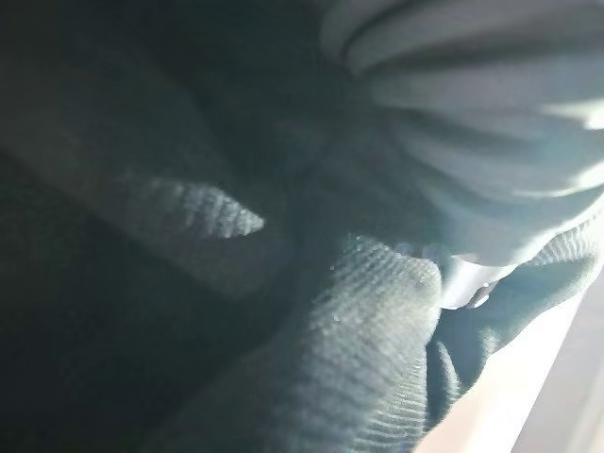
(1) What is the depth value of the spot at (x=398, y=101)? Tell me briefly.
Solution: Looks like 66 mm.
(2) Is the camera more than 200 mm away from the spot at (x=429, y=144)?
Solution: no
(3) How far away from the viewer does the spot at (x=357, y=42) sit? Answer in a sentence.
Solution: The camera is 64 mm from the spot at (x=357, y=42).
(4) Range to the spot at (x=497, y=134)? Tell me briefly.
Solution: Roughly 61 mm.
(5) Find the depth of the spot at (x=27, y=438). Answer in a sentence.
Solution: It's 68 mm away.
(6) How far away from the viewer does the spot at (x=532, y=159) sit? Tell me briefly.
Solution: 61 mm, roughly.
